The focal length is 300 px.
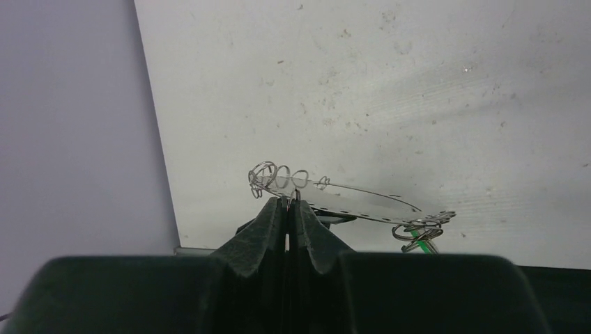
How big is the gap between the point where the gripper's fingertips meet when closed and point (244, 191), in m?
0.47

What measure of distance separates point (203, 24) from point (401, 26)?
403 millimetres

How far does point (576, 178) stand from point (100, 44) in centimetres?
87.7

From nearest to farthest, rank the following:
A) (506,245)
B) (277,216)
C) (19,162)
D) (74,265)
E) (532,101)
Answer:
(74,265)
(277,216)
(532,101)
(506,245)
(19,162)

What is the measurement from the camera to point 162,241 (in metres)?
0.75

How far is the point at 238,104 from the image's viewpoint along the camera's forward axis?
0.59 m

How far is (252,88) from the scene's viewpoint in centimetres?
56.9

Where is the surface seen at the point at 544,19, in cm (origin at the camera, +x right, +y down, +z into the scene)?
(27.7, -16.2, 32.9)

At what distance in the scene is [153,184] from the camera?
0.75 m

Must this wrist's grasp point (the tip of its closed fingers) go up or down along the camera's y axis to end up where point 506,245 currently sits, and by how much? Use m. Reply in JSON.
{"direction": "down", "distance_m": 0.081}

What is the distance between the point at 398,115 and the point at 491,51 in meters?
0.13

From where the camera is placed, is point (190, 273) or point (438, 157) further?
point (438, 157)

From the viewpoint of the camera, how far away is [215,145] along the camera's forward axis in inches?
25.39

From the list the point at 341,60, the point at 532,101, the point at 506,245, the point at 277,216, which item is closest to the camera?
the point at 277,216

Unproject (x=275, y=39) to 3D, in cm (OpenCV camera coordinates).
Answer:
(-3.1, -22.2, 52.7)

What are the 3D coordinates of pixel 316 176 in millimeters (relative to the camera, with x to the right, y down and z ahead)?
(40, 17, 517)

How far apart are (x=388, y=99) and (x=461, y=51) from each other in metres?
0.10

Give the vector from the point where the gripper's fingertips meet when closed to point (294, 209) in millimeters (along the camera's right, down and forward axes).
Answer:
(4, 0, -20)

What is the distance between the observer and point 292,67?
0.52m

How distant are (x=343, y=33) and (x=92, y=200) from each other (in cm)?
59.4

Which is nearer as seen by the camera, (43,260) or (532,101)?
(532,101)

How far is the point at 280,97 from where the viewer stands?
0.54m

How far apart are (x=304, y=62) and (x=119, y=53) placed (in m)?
0.49

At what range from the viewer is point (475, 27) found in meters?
0.36

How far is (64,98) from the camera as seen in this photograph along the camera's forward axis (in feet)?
2.00

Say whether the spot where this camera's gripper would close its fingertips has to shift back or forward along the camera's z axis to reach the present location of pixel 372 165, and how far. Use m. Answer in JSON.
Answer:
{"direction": "forward", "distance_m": 0.310}

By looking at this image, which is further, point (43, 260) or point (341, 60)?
point (43, 260)
